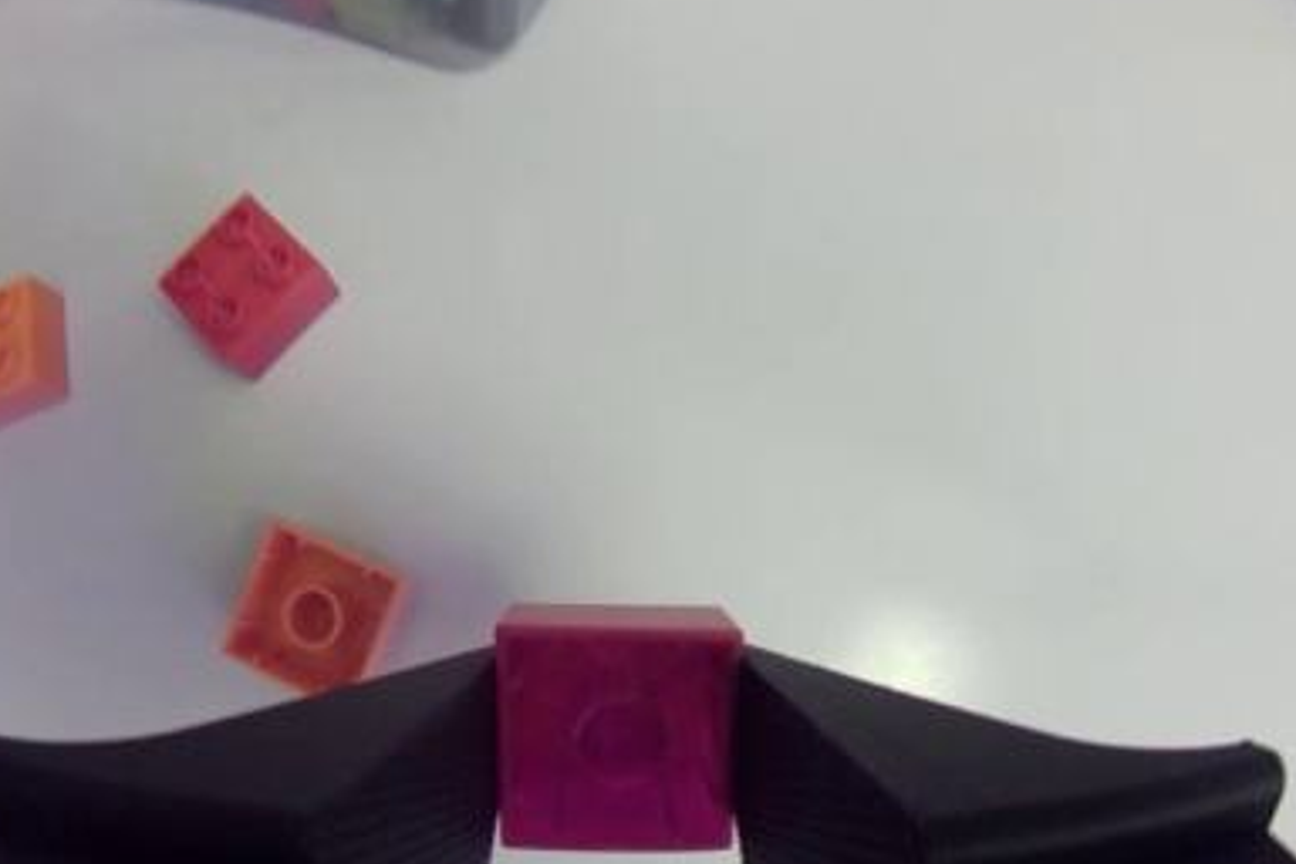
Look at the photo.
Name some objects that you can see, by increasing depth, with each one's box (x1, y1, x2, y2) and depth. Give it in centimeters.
orange toy brick: [223, 520, 408, 695]; 14.8 cm
red toy brick: [162, 196, 338, 378]; 15.7 cm

